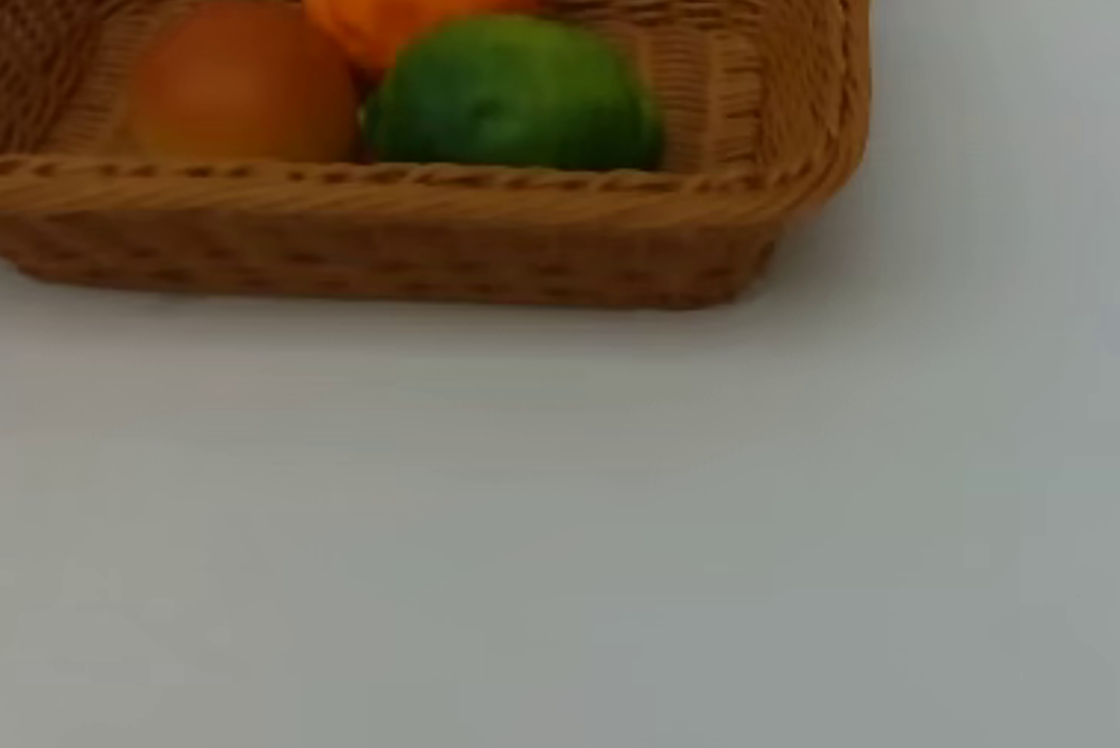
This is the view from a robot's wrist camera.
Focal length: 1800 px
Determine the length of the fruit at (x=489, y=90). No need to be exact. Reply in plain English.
About 8 cm, I think.
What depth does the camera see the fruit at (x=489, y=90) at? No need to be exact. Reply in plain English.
Looks like 52 cm.
